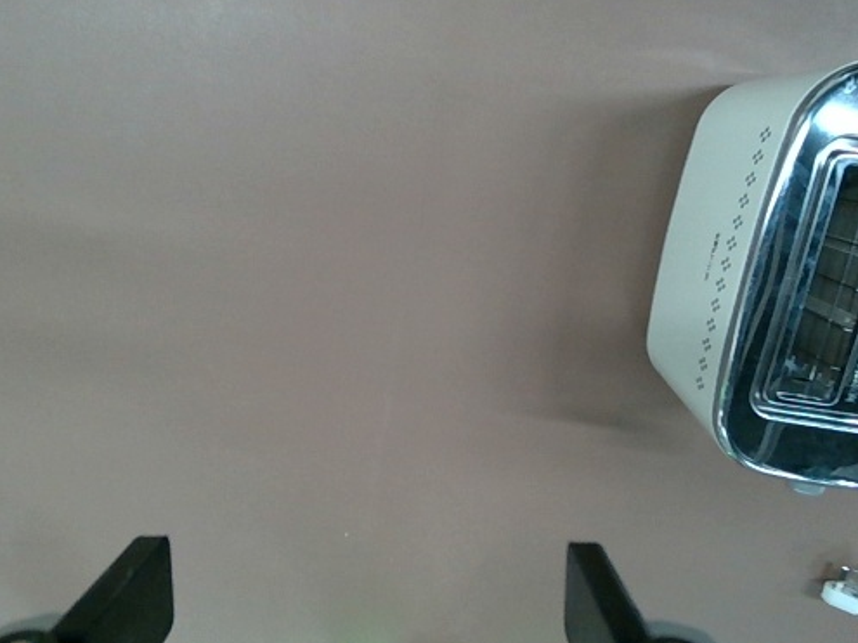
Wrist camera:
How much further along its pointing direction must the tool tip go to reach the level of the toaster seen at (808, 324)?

25.6 centimeters

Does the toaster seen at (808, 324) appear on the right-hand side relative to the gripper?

Yes

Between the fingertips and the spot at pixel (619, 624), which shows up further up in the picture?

The fingertips

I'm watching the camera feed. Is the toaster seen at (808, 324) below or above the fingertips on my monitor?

Above

